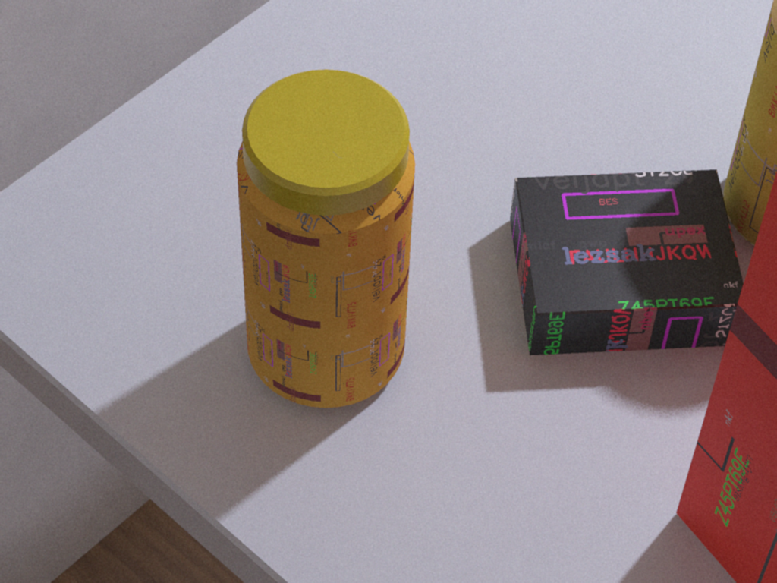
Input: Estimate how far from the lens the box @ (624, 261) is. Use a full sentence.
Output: The z-distance from the camera to the box @ (624, 261) is 78.4 cm.
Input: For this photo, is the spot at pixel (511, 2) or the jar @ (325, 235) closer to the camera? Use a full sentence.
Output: Between the spot at pixel (511, 2) and the jar @ (325, 235), the lens is nearest to the jar @ (325, 235).
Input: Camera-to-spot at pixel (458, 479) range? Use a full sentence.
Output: Measured from the camera, the spot at pixel (458, 479) is 75.4 cm away.
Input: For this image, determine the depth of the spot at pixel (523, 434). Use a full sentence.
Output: Seen from the camera, the spot at pixel (523, 434) lies at a depth of 76.7 cm.
